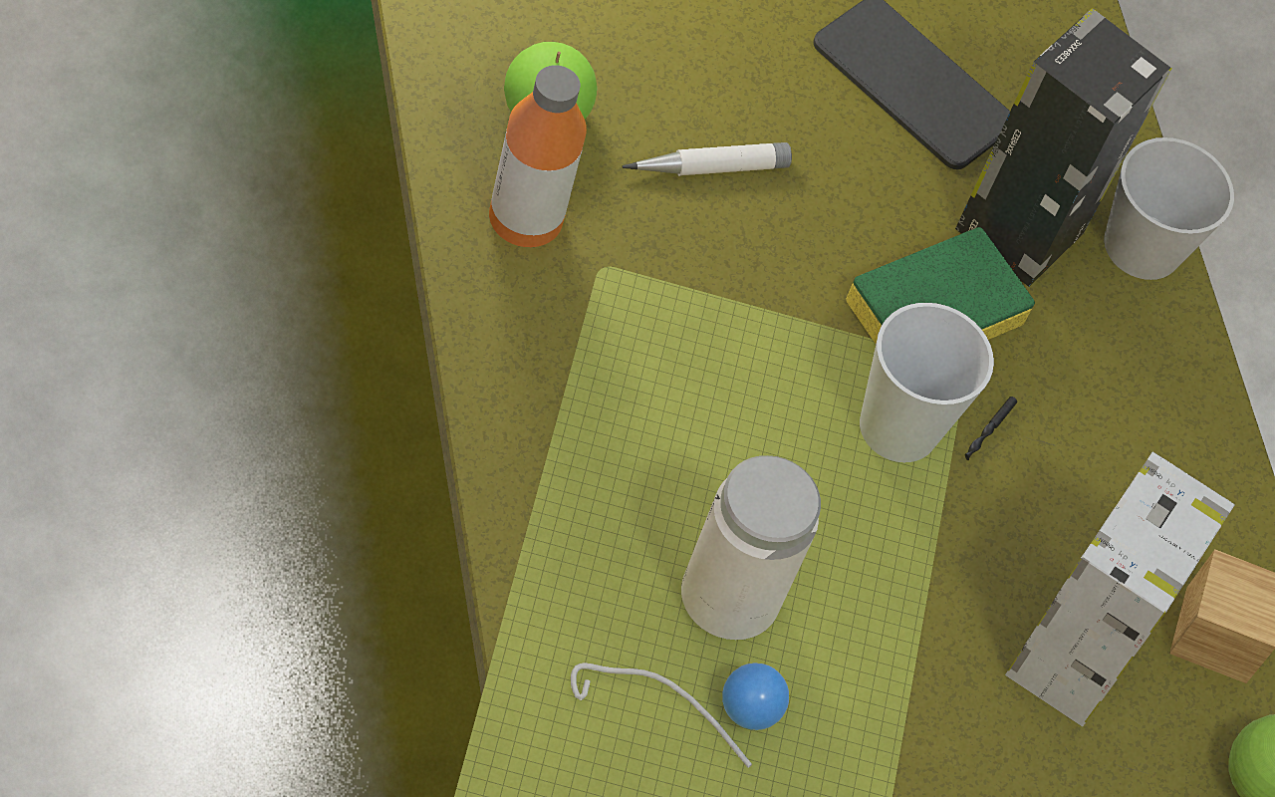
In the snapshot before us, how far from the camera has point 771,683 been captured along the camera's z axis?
1755 millimetres

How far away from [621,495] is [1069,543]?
0.313 meters

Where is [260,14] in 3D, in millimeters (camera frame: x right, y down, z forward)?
(-389, -396, 2848)

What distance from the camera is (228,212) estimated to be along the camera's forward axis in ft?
8.901

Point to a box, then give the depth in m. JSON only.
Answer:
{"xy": [1063, 143], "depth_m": 1.891}

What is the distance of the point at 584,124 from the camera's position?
187.6 centimetres

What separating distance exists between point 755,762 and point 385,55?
1.987 ft

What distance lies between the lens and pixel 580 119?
1.866 meters

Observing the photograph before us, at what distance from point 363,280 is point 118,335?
0.802 ft

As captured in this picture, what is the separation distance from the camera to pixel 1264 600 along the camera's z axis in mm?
1838

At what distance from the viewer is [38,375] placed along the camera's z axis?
258.1 centimetres

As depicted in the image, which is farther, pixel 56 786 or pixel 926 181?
pixel 56 786

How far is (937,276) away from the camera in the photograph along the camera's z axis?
1964mm

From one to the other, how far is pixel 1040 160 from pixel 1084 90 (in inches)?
3.08

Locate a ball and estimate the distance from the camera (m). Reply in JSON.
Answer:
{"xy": [755, 696], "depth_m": 1.751}

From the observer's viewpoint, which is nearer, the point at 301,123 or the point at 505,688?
the point at 505,688

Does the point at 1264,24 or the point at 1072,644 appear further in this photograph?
the point at 1264,24

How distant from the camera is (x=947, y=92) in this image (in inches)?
82.03

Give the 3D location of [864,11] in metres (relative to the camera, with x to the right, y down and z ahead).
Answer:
(0.173, -0.296, 2.111)
